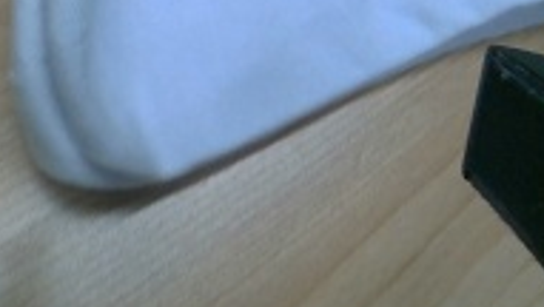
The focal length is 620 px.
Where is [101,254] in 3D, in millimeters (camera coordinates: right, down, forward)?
(-40, 23, 142)

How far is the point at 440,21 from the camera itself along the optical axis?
181 mm

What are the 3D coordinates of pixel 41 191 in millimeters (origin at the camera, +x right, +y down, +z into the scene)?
(-55, 9, 143)

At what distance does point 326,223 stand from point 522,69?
7.3 cm

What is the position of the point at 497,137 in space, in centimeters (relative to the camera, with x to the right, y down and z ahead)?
(3.5, -0.3, 10.3)

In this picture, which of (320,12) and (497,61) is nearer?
(497,61)

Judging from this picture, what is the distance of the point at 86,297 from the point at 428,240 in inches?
3.36

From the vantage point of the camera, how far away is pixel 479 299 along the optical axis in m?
0.163

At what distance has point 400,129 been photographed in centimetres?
17.4

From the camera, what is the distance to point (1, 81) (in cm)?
14.9

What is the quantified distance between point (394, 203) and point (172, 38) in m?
0.071

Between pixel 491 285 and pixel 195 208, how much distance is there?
7.6 centimetres

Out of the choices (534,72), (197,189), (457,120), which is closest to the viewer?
(534,72)

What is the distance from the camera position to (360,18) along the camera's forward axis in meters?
0.175

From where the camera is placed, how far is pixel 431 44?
178mm

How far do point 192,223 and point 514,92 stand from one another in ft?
0.265

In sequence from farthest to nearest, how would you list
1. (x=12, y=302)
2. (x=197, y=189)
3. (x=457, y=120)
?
(x=457, y=120) → (x=197, y=189) → (x=12, y=302)

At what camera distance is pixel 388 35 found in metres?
0.175

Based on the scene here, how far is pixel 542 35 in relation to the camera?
19.9 cm

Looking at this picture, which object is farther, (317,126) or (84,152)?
(317,126)

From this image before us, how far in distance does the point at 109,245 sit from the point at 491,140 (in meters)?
0.085

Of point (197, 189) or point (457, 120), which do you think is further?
point (457, 120)

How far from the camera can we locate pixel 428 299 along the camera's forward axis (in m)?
0.160
